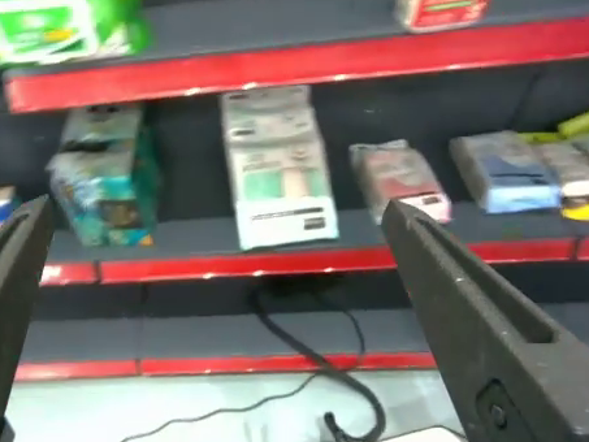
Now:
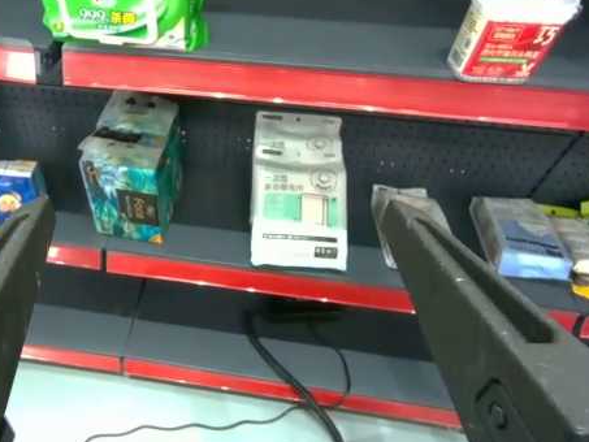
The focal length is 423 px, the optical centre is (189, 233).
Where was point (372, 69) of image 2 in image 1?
[322, 38]
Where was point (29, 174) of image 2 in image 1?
[7, 201]
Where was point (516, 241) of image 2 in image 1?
[501, 176]
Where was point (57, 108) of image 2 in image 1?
[21, 133]
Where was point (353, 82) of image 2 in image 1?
[305, 55]
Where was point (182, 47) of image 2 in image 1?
[126, 52]
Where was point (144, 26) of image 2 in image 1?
[82, 39]
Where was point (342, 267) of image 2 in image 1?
[333, 234]
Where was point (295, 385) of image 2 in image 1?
[313, 355]
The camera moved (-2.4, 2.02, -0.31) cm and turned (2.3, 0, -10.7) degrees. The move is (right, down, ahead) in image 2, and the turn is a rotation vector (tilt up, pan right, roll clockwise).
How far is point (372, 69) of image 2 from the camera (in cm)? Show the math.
Match in image 1: (322, 38)
Lens distortion: small
Corrected for the turn = (322, 38) rotated by (-2.3, 0, 10.7) degrees = (352, 86)
Disparity in x = 352 − 372 = -20 px
Pixels from centre = 352 − 189 = 163 px
Depth = (focal length × move right − pixels from centre × move ahead) / disparity = (423 × (-2.4) − 163 × (-0.31)) / (-20) = (-1015.2 − (-50.53)) / (-20) = -964.67 / (-20) = 48.2 cm
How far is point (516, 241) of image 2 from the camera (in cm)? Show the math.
Match in image 1: (501, 176)
Lens distortion: small
Corrected for the turn = (501, 176) rotated by (-2.3, 0, 10.7) degrees = (504, 252)
Disparity in x = 504 − 516 = -12 px
Pixels from centre = 504 − 189 = 315 px
Depth = (focal length × move right − pixels from centre × move ahead) / disparity = (423 × (-2.4) − 315 × (-0.31)) / (-12) = (-1015.2 − (-97.65)) / (-12) = -917.55 / (-12) = 76.5 cm
